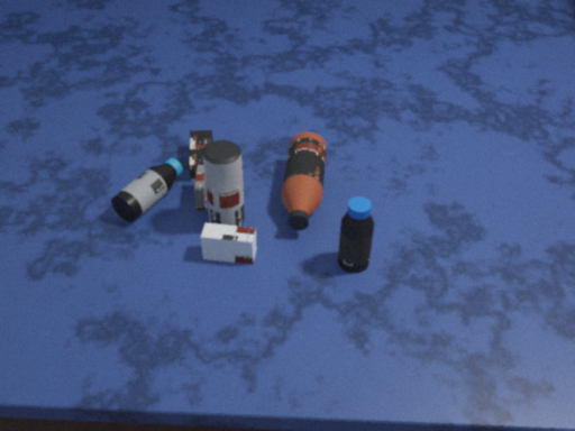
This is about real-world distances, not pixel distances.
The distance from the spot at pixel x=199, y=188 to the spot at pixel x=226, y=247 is 120 mm.
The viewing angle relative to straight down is 47°.
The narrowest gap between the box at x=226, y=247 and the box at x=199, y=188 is 74 mm.
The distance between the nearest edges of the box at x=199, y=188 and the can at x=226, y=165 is 13 mm.
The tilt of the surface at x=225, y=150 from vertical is 90°.
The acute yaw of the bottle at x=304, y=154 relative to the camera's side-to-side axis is 84°.
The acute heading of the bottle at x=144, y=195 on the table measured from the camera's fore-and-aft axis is 32°.
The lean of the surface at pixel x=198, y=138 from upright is 90°.
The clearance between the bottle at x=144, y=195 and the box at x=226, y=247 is 112 mm.
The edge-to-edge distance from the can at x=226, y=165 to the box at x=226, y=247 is 29 mm.
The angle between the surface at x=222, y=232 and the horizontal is 1°.
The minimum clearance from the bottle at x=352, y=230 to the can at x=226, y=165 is 154 mm.
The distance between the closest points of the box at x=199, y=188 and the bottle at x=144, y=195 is 29 mm.
